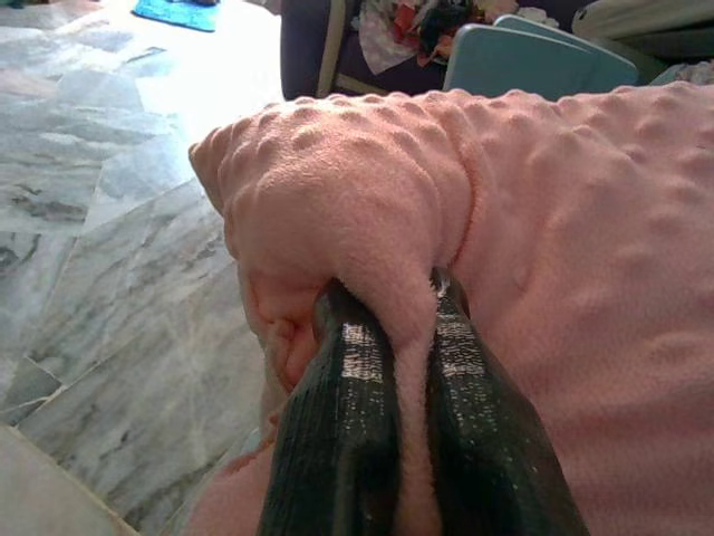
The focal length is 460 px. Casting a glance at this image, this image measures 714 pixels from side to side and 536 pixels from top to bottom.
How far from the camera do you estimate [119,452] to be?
2.650 ft

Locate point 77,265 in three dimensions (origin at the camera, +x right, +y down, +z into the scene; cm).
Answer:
(-65.7, -0.7, 105.2)

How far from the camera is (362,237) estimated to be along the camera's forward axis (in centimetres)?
7.9

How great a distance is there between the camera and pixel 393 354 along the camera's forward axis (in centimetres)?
6.9

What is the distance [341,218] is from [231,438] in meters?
0.89

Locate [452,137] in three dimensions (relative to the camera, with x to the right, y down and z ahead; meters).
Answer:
(0.026, -0.037, 0.129)

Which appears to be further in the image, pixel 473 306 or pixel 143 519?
pixel 143 519

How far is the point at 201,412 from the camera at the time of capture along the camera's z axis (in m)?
0.89

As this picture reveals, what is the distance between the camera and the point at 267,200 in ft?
0.32

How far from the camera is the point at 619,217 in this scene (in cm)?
11.7

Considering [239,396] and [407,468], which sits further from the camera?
[239,396]

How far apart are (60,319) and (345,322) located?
3.557ft

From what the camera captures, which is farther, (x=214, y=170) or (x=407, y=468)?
(x=214, y=170)

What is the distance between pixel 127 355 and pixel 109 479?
0.805 ft

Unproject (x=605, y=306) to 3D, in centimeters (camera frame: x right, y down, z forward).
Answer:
(5.4, 0.8, 10.0)

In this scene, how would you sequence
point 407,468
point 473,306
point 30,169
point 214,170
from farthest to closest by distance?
point 30,169 > point 214,170 > point 473,306 > point 407,468

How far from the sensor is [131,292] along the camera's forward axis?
3.405ft

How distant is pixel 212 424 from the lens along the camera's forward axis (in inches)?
34.58

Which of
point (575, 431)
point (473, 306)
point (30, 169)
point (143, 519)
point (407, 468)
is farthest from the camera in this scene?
point (30, 169)

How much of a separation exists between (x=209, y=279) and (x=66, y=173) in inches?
21.21

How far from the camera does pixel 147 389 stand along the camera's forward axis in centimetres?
89.6

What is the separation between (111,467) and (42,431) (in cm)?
14.0
